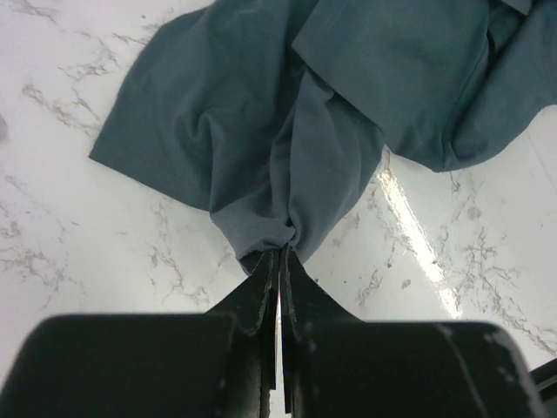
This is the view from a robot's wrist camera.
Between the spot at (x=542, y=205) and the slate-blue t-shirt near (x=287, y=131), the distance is 255 mm.
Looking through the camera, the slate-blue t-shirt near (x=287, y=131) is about 281 mm away.
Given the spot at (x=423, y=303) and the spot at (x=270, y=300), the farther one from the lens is the spot at (x=423, y=303).
